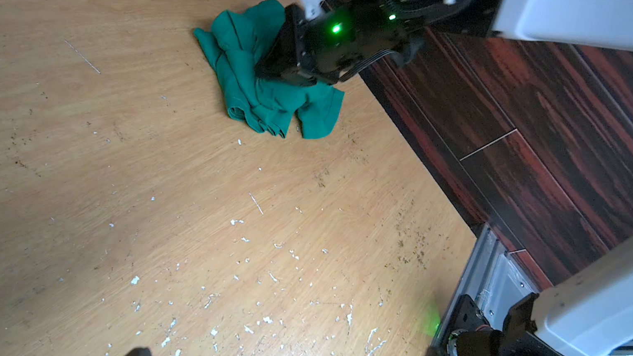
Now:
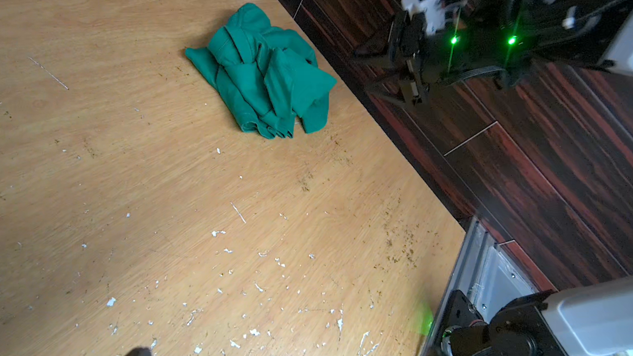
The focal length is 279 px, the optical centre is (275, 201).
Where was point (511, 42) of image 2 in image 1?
moved
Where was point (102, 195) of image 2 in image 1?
[129, 178]
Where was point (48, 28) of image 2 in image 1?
[82, 13]
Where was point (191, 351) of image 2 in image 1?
[207, 332]
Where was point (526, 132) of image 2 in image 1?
[546, 142]
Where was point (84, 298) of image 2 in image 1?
[110, 274]
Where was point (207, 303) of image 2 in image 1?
[224, 288]
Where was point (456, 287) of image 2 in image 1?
[464, 291]
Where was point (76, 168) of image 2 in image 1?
[105, 150]
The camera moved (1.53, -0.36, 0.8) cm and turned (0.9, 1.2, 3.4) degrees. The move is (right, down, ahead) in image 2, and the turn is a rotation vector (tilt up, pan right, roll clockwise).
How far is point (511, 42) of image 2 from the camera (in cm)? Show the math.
In image 1: it moved, so can't triangulate
Estimated depth ≈ 29.8 cm
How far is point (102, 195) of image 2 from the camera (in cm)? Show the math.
In image 1: (129, 178)
Lens distortion: small
Without the rotation = (129, 178) rotated by (-0.9, -1.2, -3.4) degrees = (121, 191)
Disparity in x = 121 − 102 = 19 px
Pixels from centre = 121 − 275 = -154 px
Depth = (focal length × move right − pixels from centre × move ahead) ÷ disparity = (279 × 1.53 − (-154) × 0.8) ÷ 19 = (426.87 − (-123.2)) ÷ 19 = 550.07 ÷ 19 = 29.0 cm
